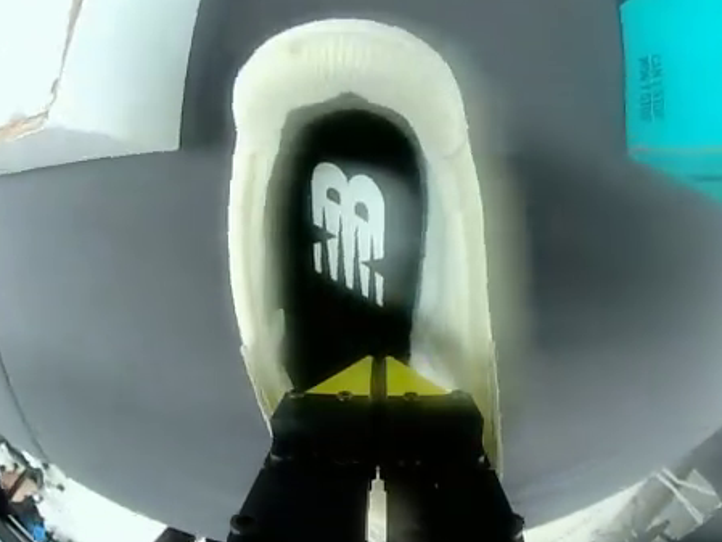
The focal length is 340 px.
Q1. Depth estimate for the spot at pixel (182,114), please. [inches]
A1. 6.1 inches

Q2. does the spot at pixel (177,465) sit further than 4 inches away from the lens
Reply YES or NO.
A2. YES

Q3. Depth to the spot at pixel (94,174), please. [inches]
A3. 6.2 inches

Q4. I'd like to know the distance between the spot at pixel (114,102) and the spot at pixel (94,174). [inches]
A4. 3.7 inches

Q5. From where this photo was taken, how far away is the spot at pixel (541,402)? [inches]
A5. 8.4 inches

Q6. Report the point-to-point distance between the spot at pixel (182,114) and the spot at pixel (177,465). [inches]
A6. 10.3 inches

